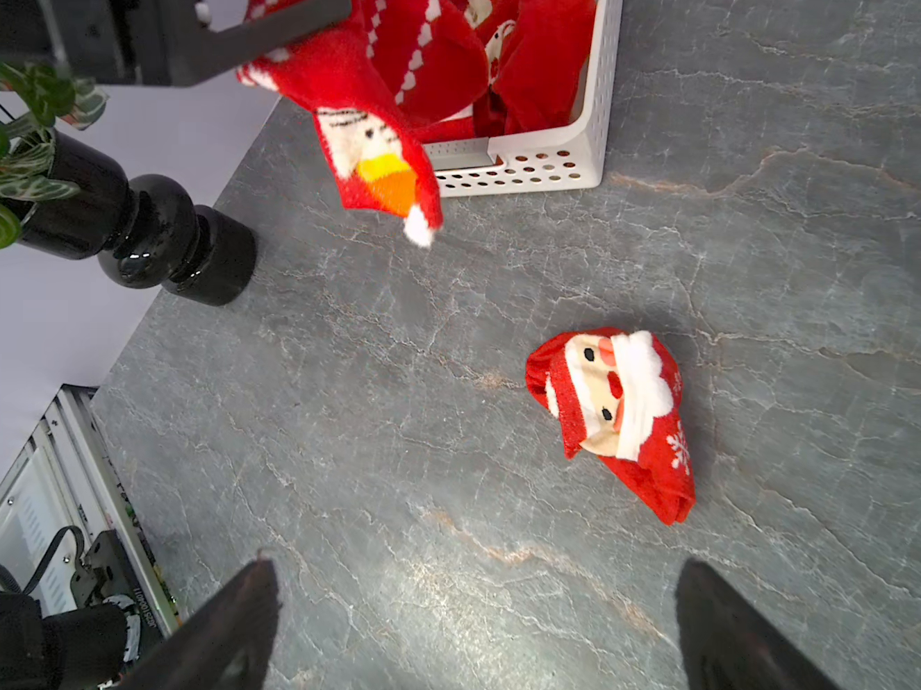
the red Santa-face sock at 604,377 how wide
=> The red Santa-face sock at 604,377: about 75 millimetres.
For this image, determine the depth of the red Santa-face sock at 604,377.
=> Somewhere near 281 millimetres.
